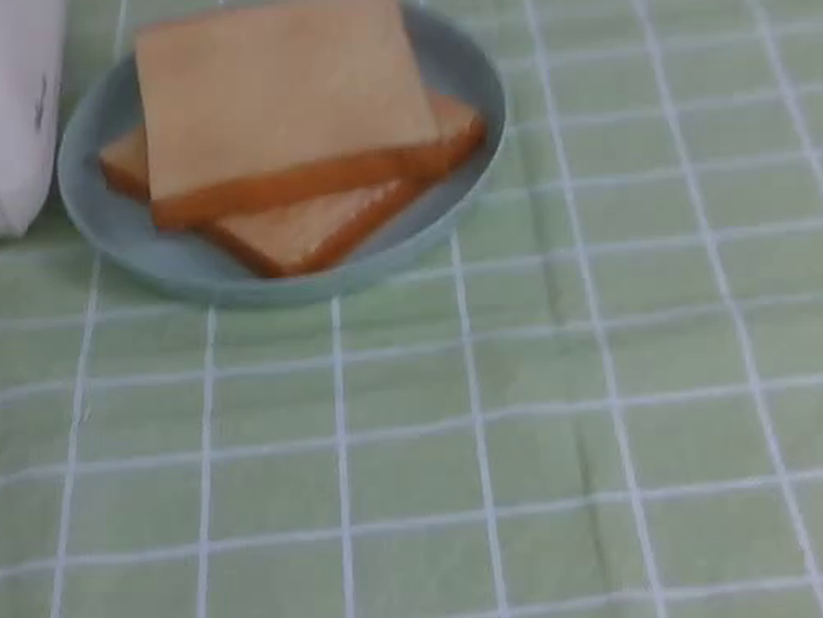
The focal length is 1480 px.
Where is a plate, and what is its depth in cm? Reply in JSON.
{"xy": [165, 259], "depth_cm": 59.3}
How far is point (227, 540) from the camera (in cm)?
49.6
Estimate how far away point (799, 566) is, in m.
0.457
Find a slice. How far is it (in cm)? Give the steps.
Position in the image: (283, 84)
Edge pixels: (147, 129), (419, 72)
Size in the image = sqrt((419 - 147)^2 + (129 - 72)^2) = 278 px
Physical size ≈ 11.3 cm
Distance = focal length * physical size / size in the image = 1480 * 11.3 / 278 = 60.2 cm
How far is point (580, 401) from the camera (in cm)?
51.7
